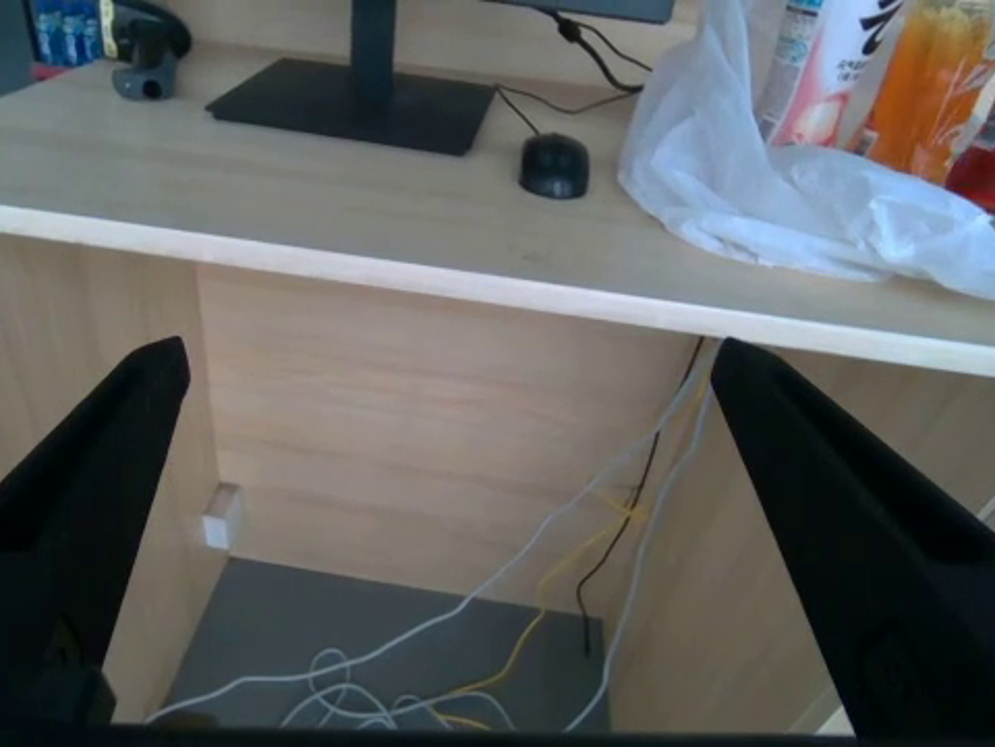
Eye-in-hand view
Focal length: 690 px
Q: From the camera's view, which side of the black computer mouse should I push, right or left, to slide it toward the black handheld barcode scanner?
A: right
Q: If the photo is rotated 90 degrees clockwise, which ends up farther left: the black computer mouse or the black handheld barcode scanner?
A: the black computer mouse
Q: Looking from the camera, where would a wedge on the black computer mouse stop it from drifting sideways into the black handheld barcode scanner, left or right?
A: left
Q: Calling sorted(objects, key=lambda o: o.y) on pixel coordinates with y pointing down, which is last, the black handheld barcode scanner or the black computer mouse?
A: the black computer mouse
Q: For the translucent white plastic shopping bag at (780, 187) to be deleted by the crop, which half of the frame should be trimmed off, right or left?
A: right
